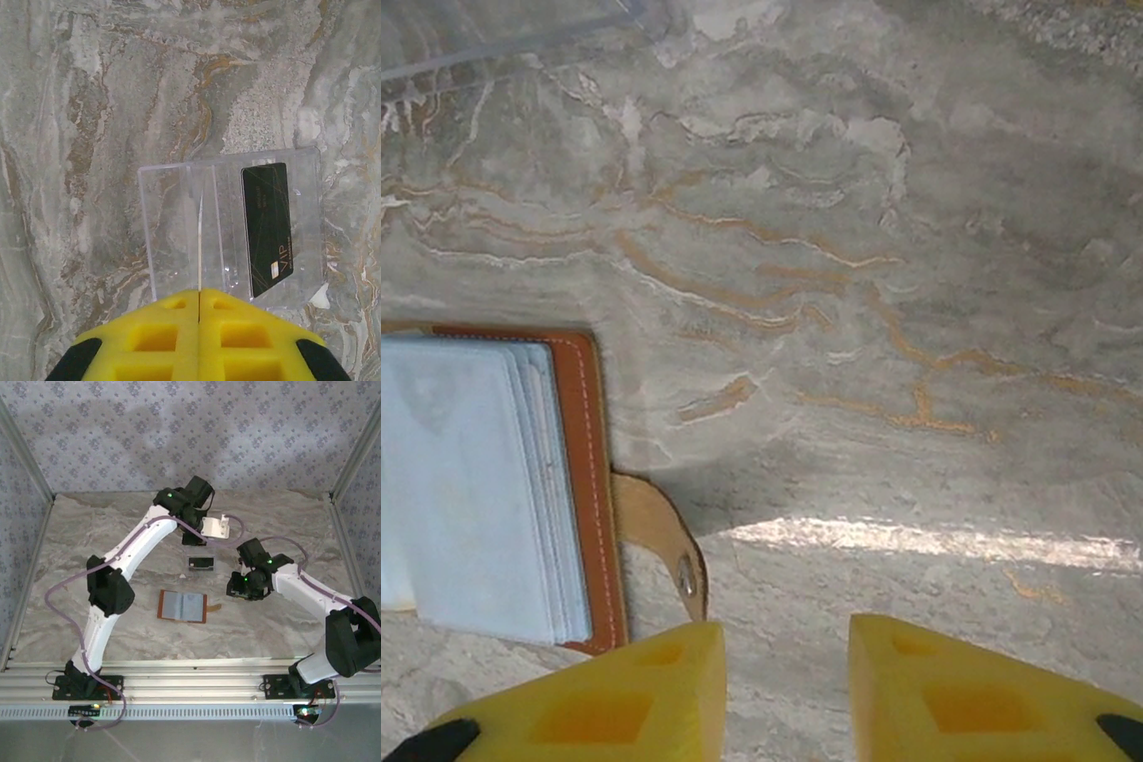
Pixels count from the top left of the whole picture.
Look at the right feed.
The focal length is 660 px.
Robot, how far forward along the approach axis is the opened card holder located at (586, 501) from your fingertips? 0.089 m along the approach axis.
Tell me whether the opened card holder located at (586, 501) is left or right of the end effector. Pretty sure it's left.
